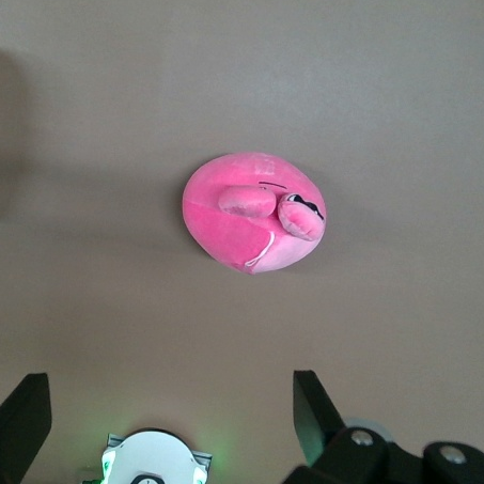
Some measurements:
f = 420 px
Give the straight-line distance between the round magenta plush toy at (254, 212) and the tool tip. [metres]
0.283
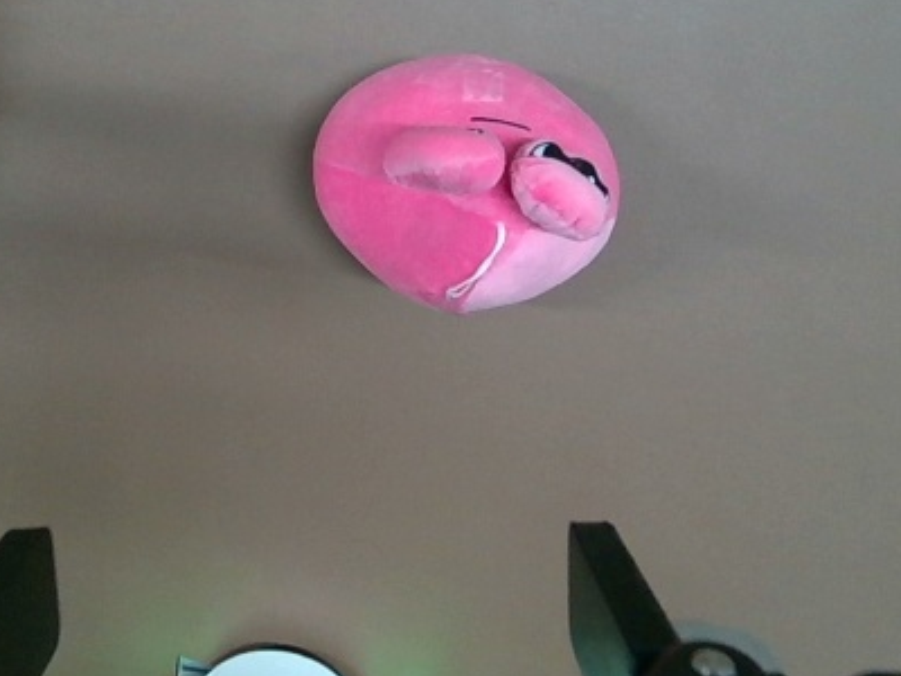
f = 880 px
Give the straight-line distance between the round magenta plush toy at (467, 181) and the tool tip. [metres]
0.279
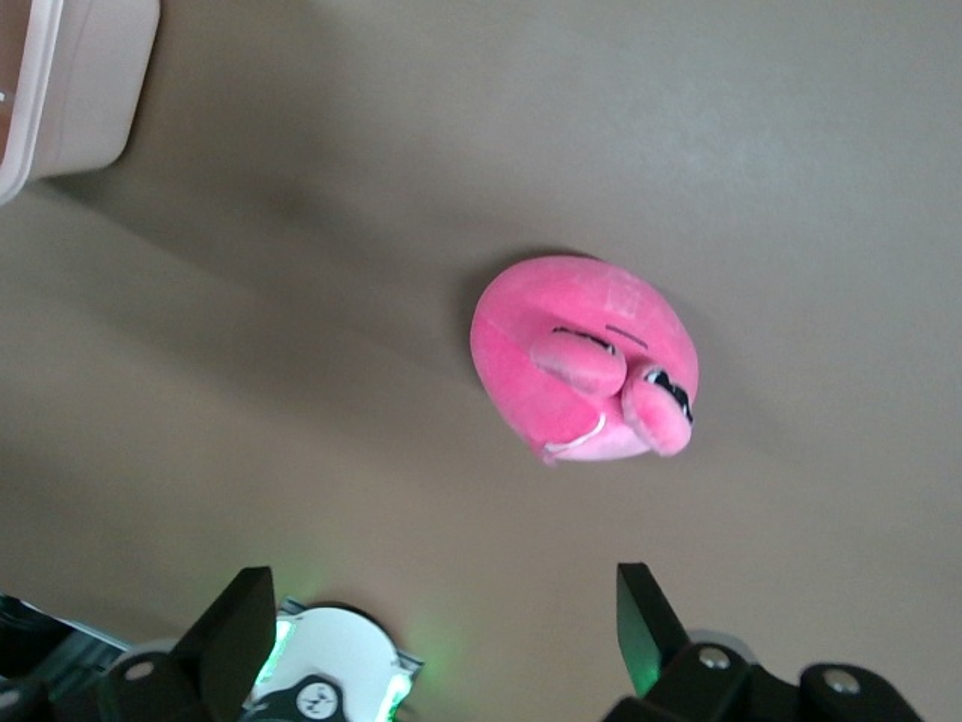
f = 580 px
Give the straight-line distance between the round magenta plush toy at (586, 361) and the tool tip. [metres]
0.205
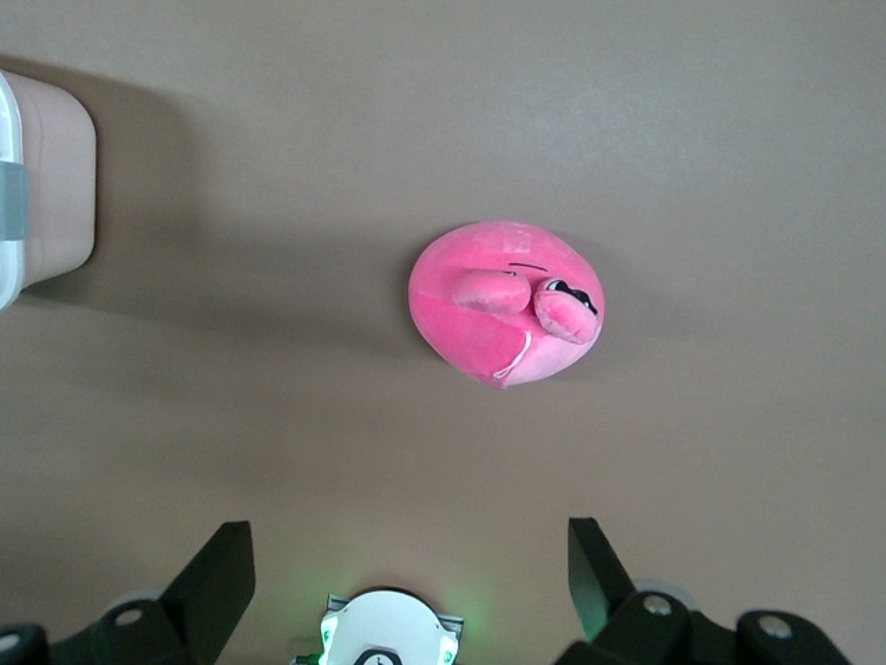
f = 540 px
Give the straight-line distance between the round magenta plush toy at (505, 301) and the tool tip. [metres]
0.255
